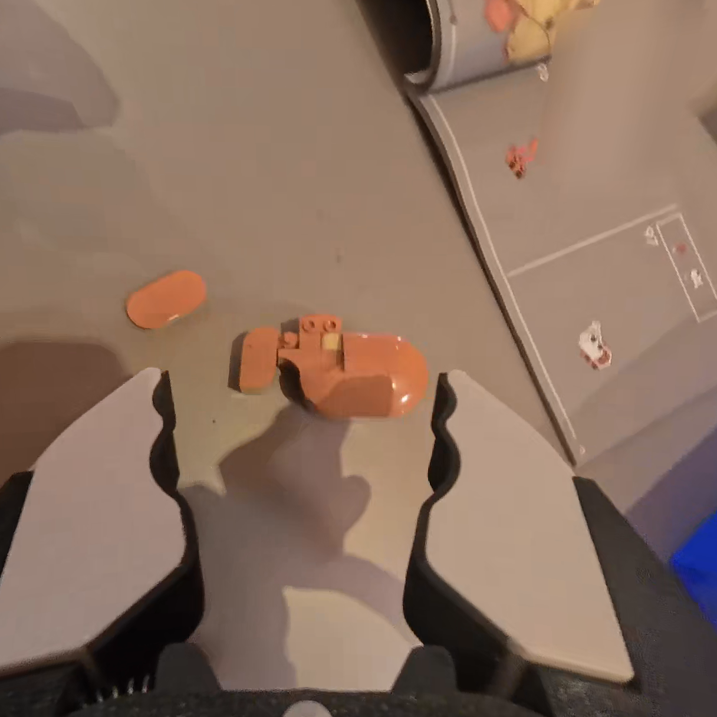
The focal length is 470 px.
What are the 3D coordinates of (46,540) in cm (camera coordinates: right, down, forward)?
(-4.9, 2.9, 6.6)

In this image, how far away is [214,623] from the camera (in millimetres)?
165

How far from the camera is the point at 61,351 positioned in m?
0.167

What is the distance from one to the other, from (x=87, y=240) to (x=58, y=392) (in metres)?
0.060

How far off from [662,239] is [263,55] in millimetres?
217

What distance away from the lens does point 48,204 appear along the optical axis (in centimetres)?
17.6

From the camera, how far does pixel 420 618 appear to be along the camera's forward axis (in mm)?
73

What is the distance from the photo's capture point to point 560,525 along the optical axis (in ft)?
0.267

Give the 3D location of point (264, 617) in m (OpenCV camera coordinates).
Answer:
(-0.038, 0.101, 0.172)

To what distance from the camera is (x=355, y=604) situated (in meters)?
0.184

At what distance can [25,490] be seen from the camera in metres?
0.075

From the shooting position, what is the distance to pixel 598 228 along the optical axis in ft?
0.851

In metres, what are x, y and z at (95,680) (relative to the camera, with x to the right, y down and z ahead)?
(-0.035, 0.042, 0.055)

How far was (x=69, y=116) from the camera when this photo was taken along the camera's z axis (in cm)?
18.5
